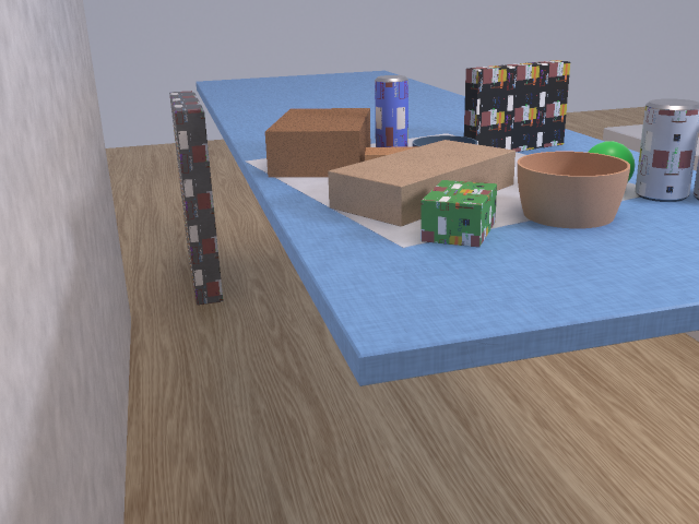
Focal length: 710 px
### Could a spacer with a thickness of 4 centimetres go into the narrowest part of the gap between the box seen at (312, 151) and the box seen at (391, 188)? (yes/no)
Yes.

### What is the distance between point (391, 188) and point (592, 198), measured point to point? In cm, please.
23

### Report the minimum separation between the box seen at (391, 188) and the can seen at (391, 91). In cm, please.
9

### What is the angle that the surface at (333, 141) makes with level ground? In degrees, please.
90

